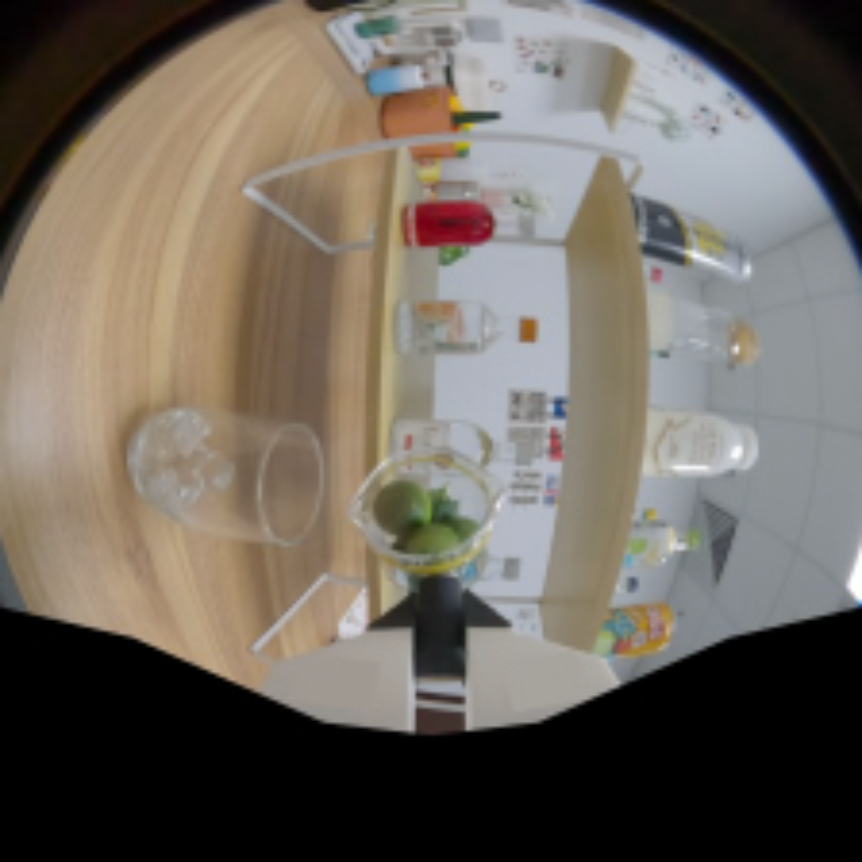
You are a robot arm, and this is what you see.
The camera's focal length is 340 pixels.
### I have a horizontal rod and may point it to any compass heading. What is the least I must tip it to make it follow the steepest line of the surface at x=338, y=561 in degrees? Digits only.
0

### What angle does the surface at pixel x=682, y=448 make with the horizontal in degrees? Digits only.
88

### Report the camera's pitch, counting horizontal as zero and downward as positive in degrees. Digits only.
10

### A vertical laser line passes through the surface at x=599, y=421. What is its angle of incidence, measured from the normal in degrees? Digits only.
1

